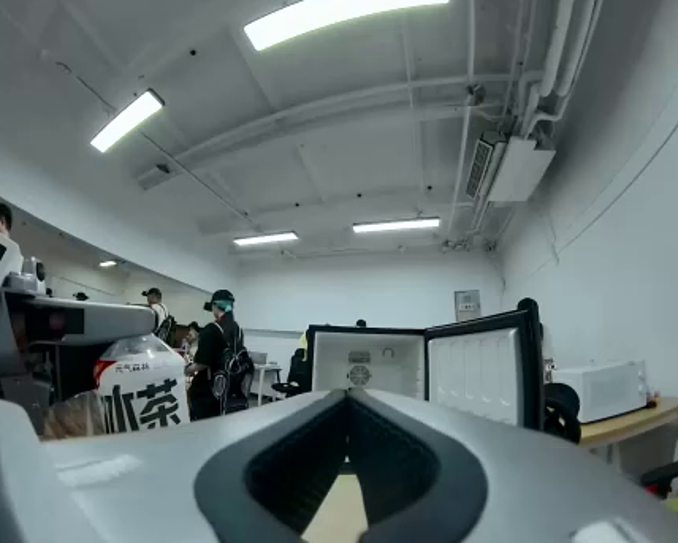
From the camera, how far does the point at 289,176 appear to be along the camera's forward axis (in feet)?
10.901

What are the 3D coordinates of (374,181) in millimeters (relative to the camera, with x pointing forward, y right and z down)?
(3324, 513, -1314)

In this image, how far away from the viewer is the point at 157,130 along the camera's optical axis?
240.9cm

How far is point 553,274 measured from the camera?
7.531ft

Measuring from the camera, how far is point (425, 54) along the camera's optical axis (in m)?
1.629

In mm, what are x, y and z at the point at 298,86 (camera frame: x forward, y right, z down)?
(2051, -421, -1871)

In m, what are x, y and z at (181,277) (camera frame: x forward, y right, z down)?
(4.173, -3.037, 0.127)

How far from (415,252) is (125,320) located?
481.4cm

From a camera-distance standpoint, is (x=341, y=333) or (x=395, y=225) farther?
(x=395, y=225)

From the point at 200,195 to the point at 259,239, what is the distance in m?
1.295

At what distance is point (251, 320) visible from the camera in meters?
5.120

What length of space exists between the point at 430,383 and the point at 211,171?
147.42 inches

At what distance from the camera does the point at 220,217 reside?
4330 mm

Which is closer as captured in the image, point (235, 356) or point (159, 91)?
point (235, 356)

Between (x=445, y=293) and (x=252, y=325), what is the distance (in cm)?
408.0

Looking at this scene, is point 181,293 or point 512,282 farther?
point 181,293

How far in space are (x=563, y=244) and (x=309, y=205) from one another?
11.900ft

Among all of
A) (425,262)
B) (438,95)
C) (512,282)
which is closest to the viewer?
(438,95)

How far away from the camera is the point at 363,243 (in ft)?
15.383

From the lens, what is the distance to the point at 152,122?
228.5 centimetres

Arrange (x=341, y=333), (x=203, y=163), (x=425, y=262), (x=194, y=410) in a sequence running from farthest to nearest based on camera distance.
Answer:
(x=425, y=262), (x=203, y=163), (x=194, y=410), (x=341, y=333)

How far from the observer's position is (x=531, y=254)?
9.292 ft

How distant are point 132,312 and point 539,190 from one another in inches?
147.10
